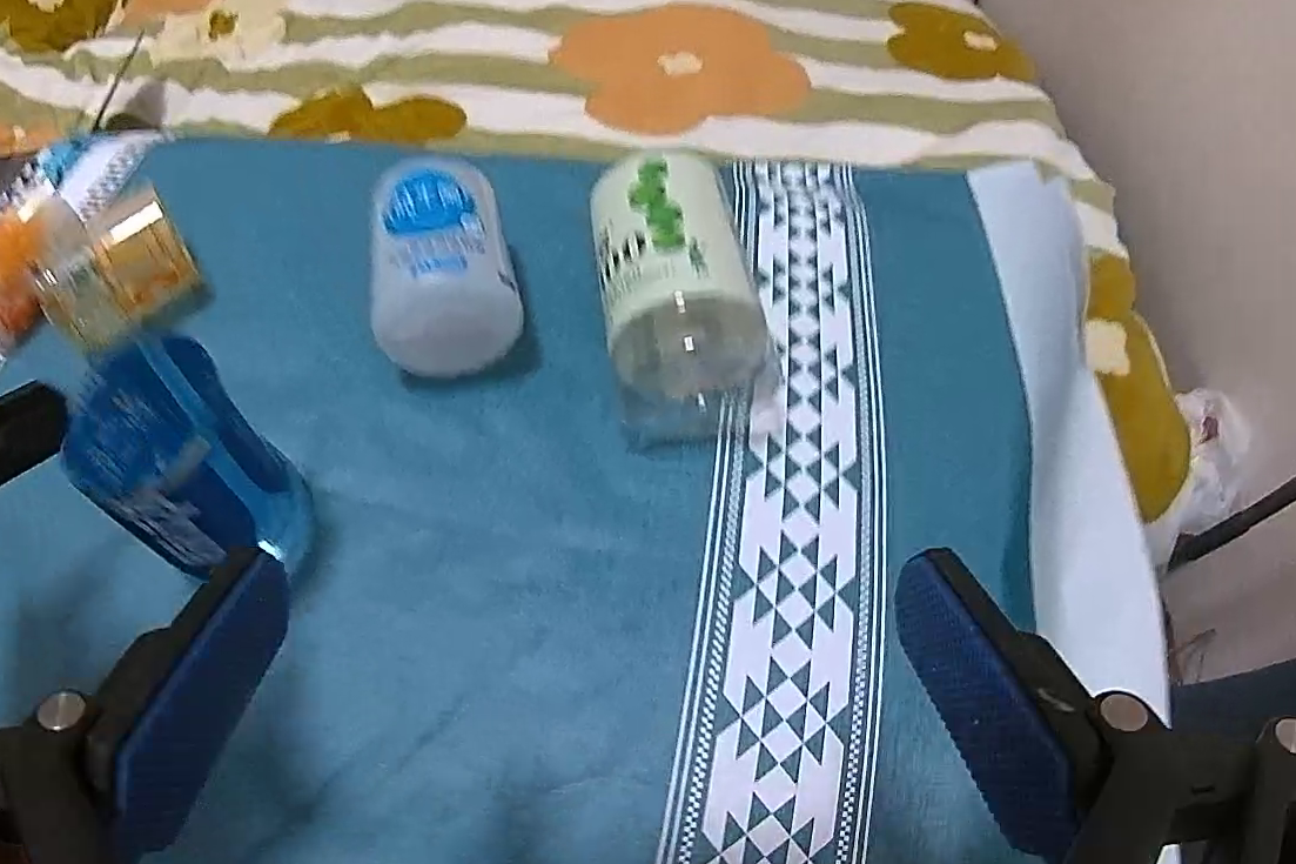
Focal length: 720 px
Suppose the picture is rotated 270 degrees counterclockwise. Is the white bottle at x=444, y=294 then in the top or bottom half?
top

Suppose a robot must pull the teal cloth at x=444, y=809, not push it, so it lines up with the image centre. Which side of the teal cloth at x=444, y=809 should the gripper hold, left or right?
right

